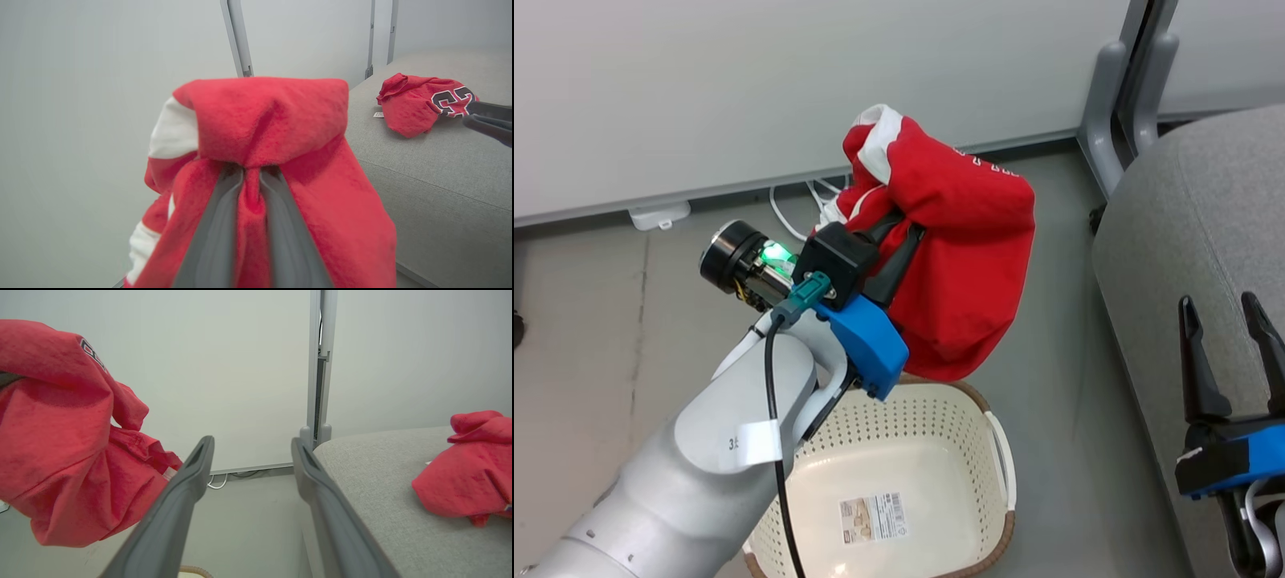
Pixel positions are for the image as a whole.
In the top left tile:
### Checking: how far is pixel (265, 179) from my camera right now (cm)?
8.0 cm.

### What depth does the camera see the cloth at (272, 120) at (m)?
0.085 m.

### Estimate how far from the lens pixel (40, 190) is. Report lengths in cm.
40.4 cm.

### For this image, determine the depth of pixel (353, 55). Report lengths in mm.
1251 mm.

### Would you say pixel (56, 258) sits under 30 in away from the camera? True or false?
True.

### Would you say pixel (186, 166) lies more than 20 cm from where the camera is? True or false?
False.

